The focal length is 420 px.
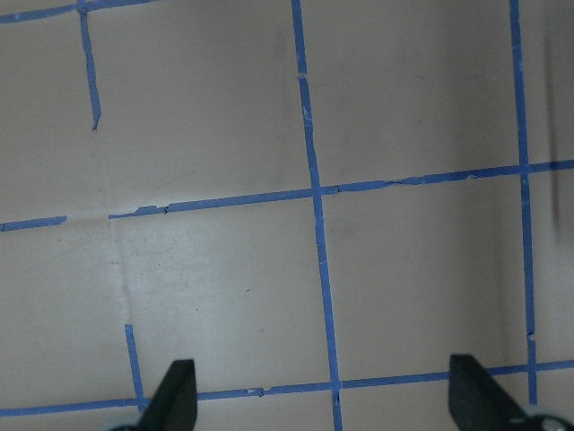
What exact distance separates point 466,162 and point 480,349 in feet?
0.740

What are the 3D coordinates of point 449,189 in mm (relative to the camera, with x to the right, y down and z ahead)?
(186, -31, 481)

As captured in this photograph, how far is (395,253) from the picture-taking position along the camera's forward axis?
0.493 metres

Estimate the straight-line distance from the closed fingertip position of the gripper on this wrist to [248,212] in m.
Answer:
0.345

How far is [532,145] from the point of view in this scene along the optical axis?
0.472 m

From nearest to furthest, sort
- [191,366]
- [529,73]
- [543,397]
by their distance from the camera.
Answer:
[191,366] → [529,73] → [543,397]

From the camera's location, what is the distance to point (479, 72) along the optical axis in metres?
0.465

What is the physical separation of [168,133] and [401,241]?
0.989ft

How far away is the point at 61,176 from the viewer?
49.9 centimetres

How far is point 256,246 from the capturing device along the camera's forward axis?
0.499 metres

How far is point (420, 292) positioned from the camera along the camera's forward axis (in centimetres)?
49.7

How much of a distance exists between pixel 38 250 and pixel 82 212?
76 millimetres

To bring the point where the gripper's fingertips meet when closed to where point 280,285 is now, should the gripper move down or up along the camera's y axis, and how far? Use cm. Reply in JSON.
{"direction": "down", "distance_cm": 2.6}

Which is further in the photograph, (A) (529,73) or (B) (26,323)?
(B) (26,323)

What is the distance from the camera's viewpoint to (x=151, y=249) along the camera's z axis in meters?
0.505

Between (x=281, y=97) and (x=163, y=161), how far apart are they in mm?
157

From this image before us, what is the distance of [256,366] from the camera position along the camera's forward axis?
1.694ft

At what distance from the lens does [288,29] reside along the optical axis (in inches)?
18.45

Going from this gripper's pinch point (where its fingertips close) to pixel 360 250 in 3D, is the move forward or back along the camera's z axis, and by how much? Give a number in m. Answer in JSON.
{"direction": "forward", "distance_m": 0.334}

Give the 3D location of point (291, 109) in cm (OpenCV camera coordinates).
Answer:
(0.3, -12.1, 47.9)

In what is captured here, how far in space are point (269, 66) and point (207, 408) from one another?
422 millimetres

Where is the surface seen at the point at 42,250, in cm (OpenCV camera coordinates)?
(-30.2, 4.3, 51.1)

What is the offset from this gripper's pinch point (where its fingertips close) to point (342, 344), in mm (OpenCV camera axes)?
(53, 99, 348)

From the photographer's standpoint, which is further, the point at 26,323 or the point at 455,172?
the point at 26,323

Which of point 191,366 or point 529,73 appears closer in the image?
point 191,366

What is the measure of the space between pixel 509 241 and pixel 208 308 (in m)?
0.366

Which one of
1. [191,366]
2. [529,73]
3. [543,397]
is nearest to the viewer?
[191,366]
